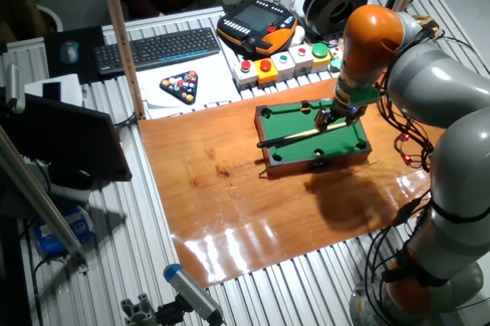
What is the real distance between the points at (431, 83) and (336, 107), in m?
0.408
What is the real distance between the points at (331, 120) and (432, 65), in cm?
45.0
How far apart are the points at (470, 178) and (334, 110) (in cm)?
57.1
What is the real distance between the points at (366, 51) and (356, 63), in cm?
5.2
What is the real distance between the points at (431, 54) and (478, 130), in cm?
21.4
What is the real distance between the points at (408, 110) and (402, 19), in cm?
25.2
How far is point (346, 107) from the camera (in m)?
1.195
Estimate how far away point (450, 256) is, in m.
0.871
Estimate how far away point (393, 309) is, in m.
0.989
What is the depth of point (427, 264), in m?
0.906
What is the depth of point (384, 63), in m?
1.007
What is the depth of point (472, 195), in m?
0.735
